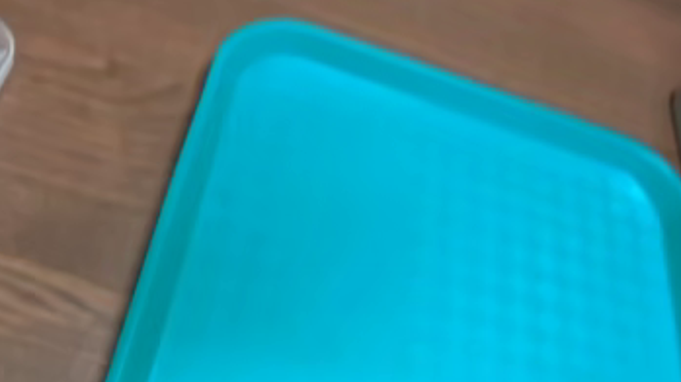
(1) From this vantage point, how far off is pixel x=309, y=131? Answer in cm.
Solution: 34.3 cm.
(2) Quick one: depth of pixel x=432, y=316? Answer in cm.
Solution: 30.9 cm.
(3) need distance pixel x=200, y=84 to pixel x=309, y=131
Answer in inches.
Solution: 2.5 in.
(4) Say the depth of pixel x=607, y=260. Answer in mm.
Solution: 367 mm.
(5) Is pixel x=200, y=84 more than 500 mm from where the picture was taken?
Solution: No.
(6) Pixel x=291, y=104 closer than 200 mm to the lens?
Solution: No.
